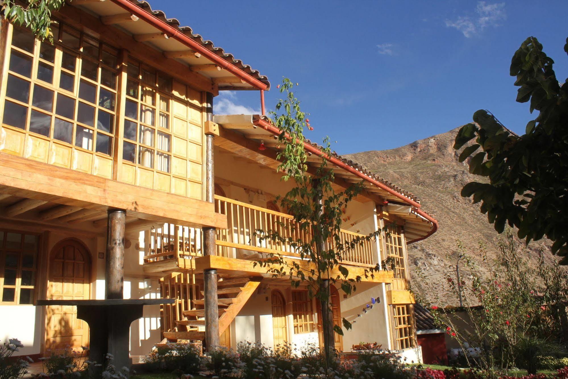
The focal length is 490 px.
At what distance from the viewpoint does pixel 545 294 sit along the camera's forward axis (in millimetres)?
13234

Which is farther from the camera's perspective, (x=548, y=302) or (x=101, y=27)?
(x=548, y=302)

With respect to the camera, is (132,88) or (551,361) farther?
(551,361)

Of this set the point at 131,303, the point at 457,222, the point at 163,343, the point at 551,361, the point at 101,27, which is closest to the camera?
the point at 131,303

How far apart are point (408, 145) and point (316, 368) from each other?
76.3 m

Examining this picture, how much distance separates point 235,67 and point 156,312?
17.0ft

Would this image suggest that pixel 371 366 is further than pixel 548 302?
No

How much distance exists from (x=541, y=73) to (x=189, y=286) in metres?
8.18

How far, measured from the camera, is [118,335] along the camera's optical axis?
6219 millimetres

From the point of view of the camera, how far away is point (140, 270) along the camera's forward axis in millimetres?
9812

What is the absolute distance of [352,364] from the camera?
7.39m

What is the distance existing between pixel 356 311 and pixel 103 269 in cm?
724

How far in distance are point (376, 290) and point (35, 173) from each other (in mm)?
9623

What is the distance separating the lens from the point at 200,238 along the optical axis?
10.9 meters

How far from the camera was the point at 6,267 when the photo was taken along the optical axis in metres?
7.98

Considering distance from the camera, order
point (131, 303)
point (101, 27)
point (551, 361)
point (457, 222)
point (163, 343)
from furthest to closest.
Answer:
point (457, 222)
point (551, 361)
point (163, 343)
point (101, 27)
point (131, 303)

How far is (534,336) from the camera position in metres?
13.6

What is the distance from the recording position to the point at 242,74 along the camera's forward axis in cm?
880

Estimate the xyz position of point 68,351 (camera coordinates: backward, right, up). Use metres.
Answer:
(-7.55, -3.36, -2.52)

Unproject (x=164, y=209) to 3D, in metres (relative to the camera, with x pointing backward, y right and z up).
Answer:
(-7.64, -1.87, -0.32)

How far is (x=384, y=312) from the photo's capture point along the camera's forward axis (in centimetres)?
1302

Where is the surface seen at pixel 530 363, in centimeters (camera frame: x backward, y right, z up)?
(-1255, 638, -448)

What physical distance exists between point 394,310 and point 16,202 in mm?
10153
